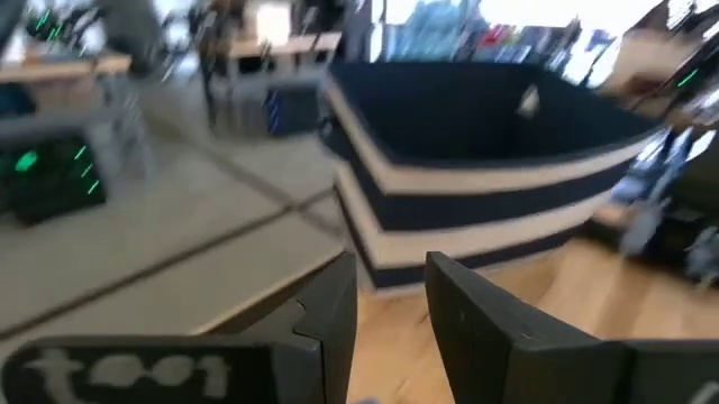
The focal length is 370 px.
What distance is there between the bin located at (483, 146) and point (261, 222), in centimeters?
Roughly 186.3 cm in a straight line.
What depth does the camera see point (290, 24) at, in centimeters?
Somewhere near 347.0 cm.
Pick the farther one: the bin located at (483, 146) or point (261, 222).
Point (261, 222) is further.
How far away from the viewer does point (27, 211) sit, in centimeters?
The depth is 216.4 cm.
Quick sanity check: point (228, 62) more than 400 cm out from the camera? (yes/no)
no
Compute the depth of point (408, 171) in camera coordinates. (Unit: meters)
It's about 0.332 m away.
